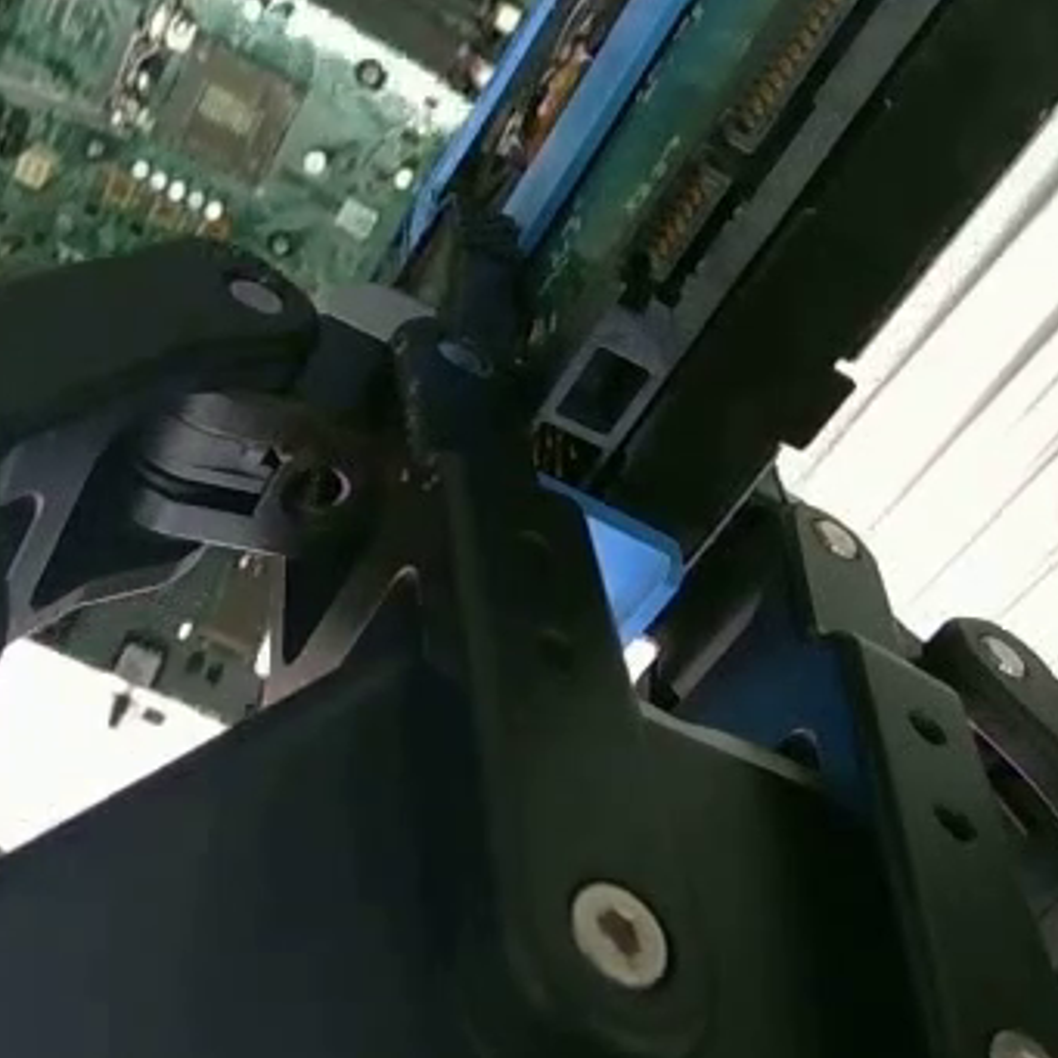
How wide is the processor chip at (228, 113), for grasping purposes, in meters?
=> Edge to edge, the processor chip at (228, 113) spans 0.040m.
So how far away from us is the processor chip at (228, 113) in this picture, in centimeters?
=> The z-distance from the camera to the processor chip at (228, 113) is 43.5cm.
